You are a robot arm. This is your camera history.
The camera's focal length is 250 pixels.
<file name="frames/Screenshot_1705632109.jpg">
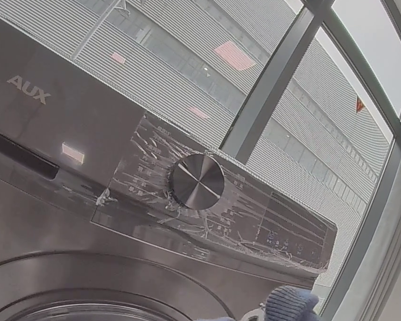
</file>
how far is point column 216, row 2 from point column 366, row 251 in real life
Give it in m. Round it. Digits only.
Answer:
1.93
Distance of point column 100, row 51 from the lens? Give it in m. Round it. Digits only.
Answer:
0.90
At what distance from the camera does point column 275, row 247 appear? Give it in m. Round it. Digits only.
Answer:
0.31
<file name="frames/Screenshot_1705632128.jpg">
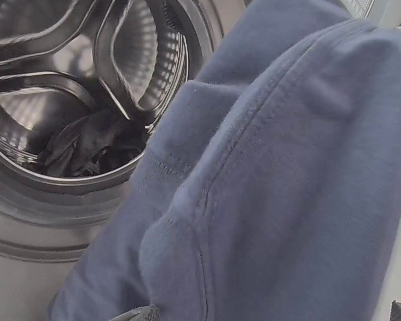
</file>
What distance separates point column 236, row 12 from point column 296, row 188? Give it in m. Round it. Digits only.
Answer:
0.29
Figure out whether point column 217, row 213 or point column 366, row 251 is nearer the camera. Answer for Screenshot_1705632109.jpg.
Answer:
point column 217, row 213
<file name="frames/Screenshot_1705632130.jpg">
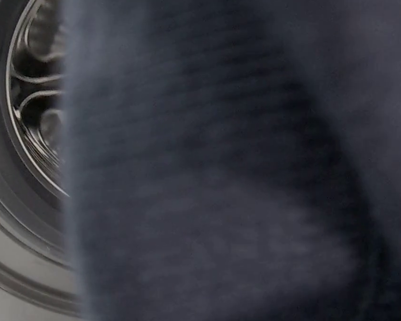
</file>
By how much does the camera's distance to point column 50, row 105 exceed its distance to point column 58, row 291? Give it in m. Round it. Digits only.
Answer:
0.21
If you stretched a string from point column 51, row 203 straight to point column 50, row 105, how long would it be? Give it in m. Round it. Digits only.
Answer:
0.27
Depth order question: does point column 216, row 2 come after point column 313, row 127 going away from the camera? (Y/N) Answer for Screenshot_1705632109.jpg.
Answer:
N.
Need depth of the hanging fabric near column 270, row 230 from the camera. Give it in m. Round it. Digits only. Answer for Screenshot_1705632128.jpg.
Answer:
0.09
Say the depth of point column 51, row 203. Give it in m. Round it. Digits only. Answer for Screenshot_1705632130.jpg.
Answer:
0.24
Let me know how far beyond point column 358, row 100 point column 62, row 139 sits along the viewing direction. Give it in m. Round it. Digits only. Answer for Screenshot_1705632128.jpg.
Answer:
0.34
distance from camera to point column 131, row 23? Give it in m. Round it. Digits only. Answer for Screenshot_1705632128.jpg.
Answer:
0.51
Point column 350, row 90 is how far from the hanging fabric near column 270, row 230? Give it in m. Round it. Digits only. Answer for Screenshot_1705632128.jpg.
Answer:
0.07
